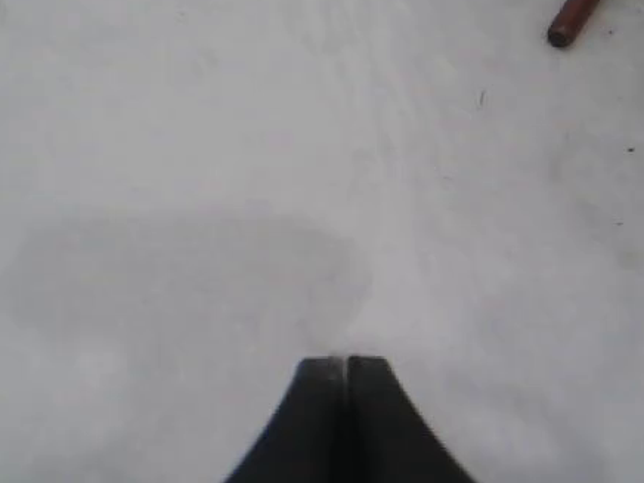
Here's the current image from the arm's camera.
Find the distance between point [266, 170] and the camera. 20.9 cm.
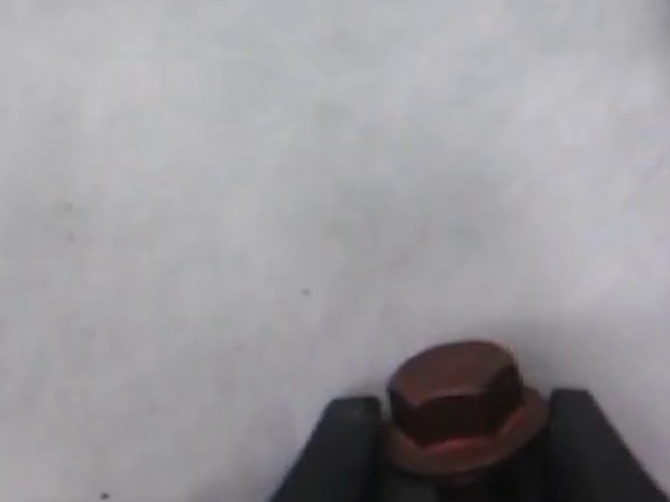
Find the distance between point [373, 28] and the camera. 10.4 cm.
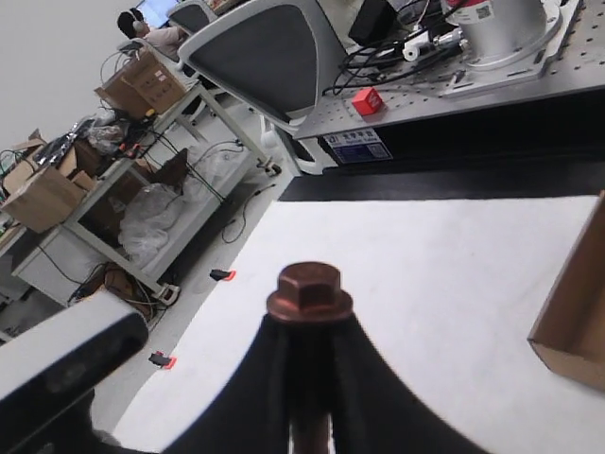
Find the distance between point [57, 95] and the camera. 320.1 cm.
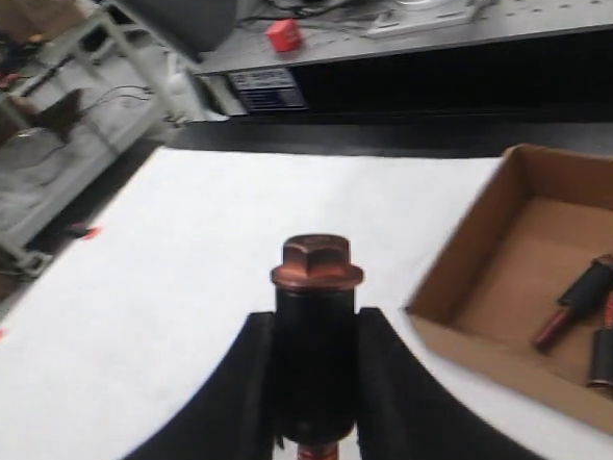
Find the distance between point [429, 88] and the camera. 55.6 cm.
